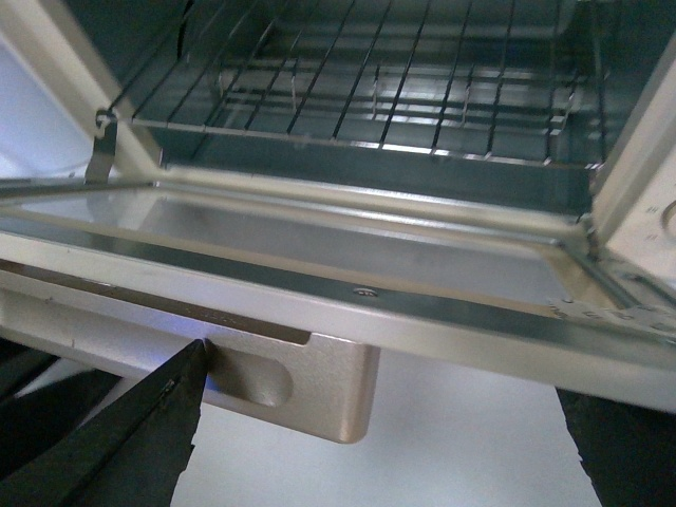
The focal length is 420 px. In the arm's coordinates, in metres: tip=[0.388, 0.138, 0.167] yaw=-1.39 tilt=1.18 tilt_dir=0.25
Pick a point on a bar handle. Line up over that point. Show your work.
Bar handle: pixel (285, 370)
Where the gripper would land: (371, 352)
Gap right in the image ≈ -0.018 m
Gap up in the image ≈ -0.006 m
Image right, in the arm's axes = (cos(yaw), sin(yaw)) = (cos(-1.39), sin(-1.39)) = (0.180, -0.984)
Image up, in the arm's axes = (-sin(yaw), cos(yaw)) = (0.984, 0.180)
Move = gap right × image right + gap up × image up = -0.018 × (0.180, -0.984) + (-0.006) × (0.984, 0.180) = (-0.009, 0.017) m
New position = tip + move = (0.388, 0.138) + (-0.009, 0.017) = (0.379, 0.155) m
Length of the move = √((-0.009)² + 0.017²) = 0.019 m
Lined up before the move (within 0.02 m)? 0.019 < 0.02, so yes
